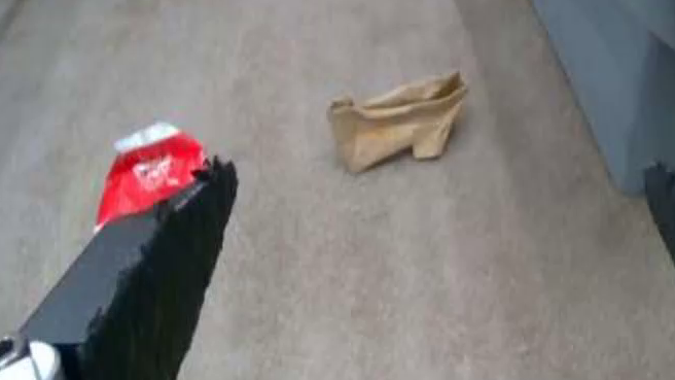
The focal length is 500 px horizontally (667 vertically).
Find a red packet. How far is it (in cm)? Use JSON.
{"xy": [145, 169], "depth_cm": 68.7}
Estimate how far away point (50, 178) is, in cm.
77.4
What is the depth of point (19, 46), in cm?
103.1
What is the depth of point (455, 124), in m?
0.706
